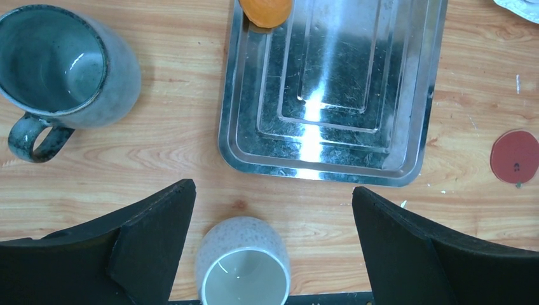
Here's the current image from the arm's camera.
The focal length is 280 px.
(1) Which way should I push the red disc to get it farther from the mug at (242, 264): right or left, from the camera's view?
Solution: right
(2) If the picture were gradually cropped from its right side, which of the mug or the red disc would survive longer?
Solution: the mug
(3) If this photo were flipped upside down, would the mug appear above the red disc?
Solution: yes
